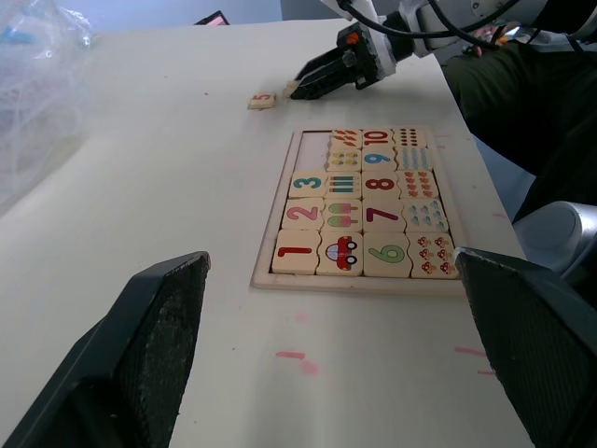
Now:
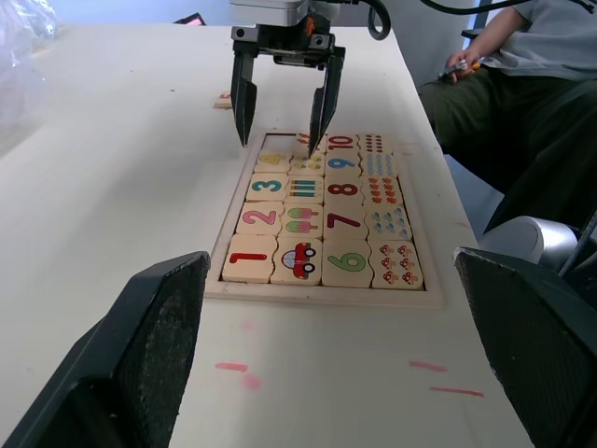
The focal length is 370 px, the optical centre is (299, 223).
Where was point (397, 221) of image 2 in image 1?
[434, 214]
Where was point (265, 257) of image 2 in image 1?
[310, 250]
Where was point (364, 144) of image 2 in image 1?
[399, 138]
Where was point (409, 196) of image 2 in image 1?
[445, 188]
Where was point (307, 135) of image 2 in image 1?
[343, 132]
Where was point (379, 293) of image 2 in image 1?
[418, 283]
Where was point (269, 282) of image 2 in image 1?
[315, 273]
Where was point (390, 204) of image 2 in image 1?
[426, 197]
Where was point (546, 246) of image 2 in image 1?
[584, 231]
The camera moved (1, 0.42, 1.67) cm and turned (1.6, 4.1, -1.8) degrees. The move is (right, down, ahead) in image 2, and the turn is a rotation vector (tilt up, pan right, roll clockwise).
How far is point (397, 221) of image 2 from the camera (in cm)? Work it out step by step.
In image 1: (434, 214)
Lens distortion: small
Corrected for the turn = (434, 214) rotated by (-1.6, -4.1, 1.8) degrees = (405, 228)
Shift in x = 405 - 397 = 8 px, too small to triangulate
Depth by eye: about 24.4 cm
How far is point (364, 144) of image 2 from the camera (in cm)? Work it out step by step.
In image 1: (399, 138)
Lens distortion: small
Corrected for the turn = (399, 138) rotated by (-1.6, -4.1, 1.8) degrees = (373, 153)
Shift in x = 373 - 364 = 9 px, too small to triangulate
Depth by eye: about 32.5 cm
